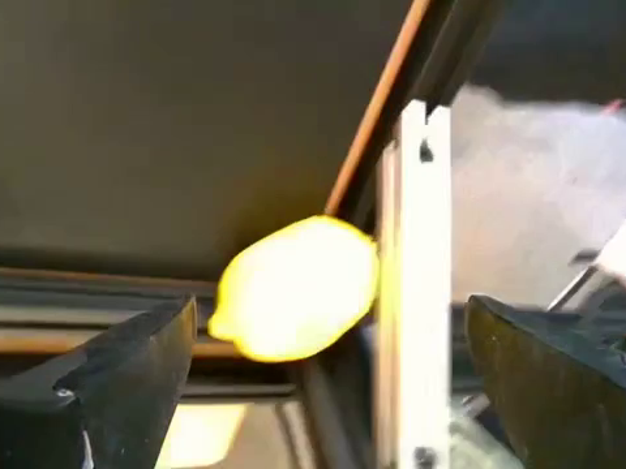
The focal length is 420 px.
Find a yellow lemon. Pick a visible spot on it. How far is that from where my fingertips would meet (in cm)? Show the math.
Where the fingertips would meet: pixel (318, 313), depth ≈ 11.0 cm
Yellow lemon: pixel (296, 288), depth ≈ 16.8 cm
Forward = object depth - fingertip depth = 16.8 - 11.0 = 5.8 cm
Right of the fingertips ≈ -0.3 cm
Down from the fingertips ≈ 0.0 cm
Distance = √(forward² + right² + down²) = √(5.8² + (-0.3)² + 0.0²) = 5.8 cm
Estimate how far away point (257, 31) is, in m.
0.133
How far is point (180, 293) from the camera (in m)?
0.202
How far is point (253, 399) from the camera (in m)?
0.240
